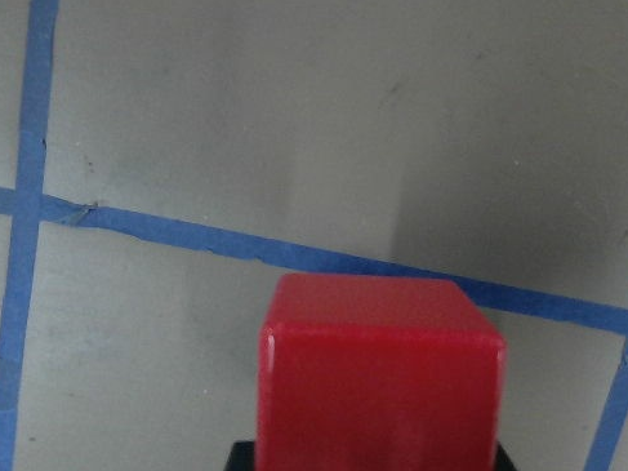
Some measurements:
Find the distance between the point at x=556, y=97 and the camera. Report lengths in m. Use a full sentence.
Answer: From the lens, the point at x=556, y=97 is about 0.212 m away.
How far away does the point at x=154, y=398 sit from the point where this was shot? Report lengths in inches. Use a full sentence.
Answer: The point at x=154, y=398 appears at a camera distance of 9.3 in.
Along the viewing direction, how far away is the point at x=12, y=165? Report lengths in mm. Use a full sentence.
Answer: The camera sees the point at x=12, y=165 at a depth of 220 mm.
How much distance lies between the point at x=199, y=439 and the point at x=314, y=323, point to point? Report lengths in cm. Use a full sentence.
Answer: The point at x=199, y=439 and the point at x=314, y=323 sit about 14.0 cm from each other.
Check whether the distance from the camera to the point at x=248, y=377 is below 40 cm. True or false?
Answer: true
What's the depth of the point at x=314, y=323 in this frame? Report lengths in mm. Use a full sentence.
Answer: The range from the camera to the point at x=314, y=323 is 123 mm.
